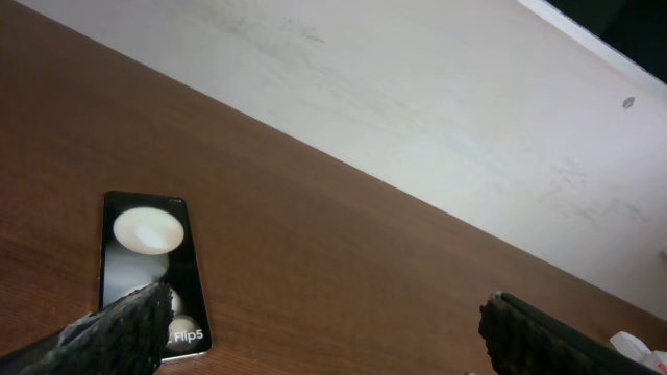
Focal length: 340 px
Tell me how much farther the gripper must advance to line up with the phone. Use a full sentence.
Ignoring sideways offset, the phone is ahead of the fingertips along the gripper's pointing direction by 154 mm.
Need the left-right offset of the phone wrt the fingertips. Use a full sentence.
I need to move sideways to line up with the phone, and the move is 152 mm left.
